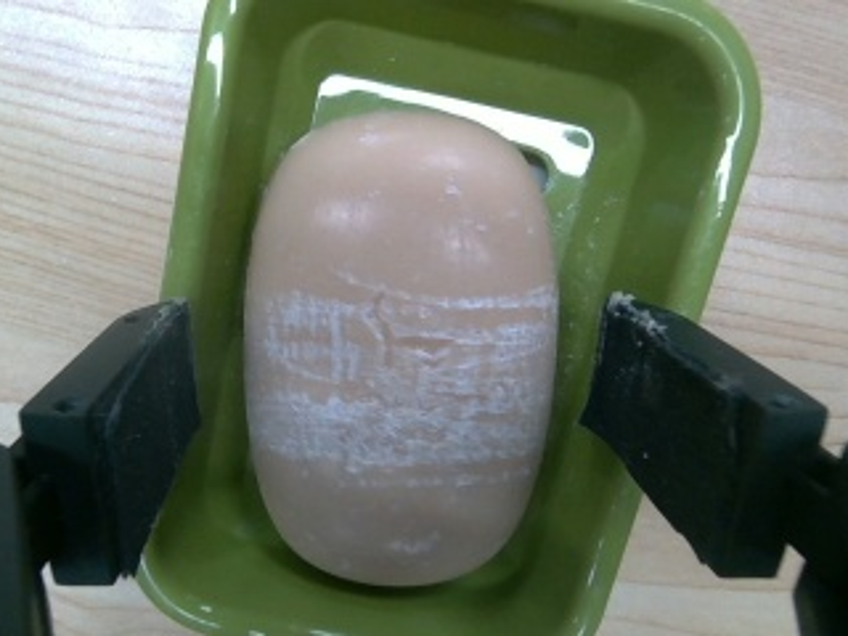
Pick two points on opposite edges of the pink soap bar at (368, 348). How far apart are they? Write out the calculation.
True size ~ 4.6 cm
Edges: (245, 348), (555, 348)
Size in the image = 555 - 245 = 310 px
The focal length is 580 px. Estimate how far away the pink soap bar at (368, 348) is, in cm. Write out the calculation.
Distance = focal length * true size / size in the image = 580 * 4.6 / 310 = 8.6 cm
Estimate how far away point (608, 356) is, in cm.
9.0
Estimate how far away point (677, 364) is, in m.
0.074
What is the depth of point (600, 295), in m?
0.107
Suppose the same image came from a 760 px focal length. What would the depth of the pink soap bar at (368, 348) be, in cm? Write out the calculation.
Distance = focal length * true size / size in the image = 760 * 4.6 / 310 = 11.3 cm
